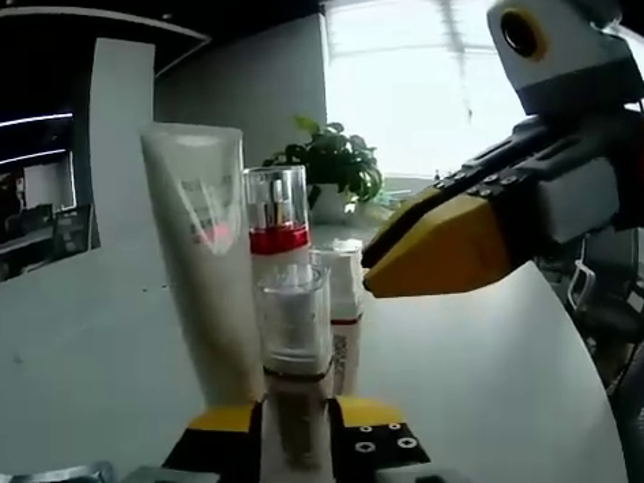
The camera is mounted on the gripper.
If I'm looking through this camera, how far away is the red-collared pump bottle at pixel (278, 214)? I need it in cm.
16.3 cm

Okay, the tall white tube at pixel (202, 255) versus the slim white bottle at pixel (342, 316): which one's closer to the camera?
the tall white tube

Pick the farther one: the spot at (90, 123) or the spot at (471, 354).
the spot at (90, 123)

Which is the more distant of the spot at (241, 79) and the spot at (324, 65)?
the spot at (241, 79)

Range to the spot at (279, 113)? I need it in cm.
251.5 cm

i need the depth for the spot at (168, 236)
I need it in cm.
10.1 cm

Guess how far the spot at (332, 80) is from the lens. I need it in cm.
231.9 cm

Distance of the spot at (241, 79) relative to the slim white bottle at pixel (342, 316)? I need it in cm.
312.3 cm

